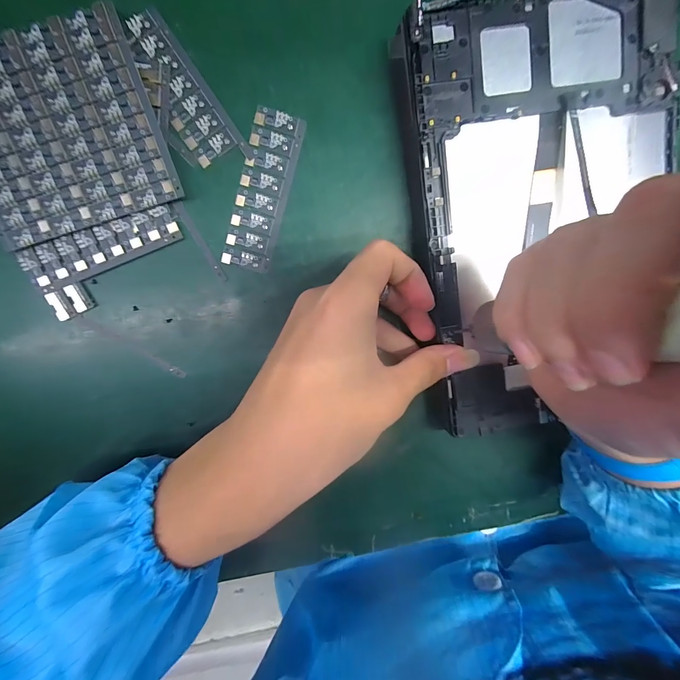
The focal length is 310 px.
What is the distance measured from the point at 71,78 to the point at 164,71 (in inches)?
1.94

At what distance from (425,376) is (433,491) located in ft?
0.385

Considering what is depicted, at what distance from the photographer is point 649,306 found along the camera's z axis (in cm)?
7.9

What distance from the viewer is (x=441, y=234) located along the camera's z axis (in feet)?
0.597

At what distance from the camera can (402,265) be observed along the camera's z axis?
0.170 metres

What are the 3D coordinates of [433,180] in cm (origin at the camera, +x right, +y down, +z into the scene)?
(5.3, -9.1, 17.8)

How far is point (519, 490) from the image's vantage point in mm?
240

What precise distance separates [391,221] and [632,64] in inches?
6.10

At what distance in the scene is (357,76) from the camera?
19.5cm

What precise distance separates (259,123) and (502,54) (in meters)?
0.142

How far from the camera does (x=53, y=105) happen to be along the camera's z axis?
17.6 centimetres

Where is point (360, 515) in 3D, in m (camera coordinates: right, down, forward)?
(0.016, 0.134, 0.238)

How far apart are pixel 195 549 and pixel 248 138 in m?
0.222

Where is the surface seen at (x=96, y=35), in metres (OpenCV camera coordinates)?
(-0.135, -0.168, 0.172)

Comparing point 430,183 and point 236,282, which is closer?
point 430,183

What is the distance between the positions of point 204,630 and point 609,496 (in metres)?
1.386

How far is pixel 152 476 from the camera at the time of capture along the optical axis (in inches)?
6.22

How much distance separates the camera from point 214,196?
0.195m

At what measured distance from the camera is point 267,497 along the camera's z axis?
133mm
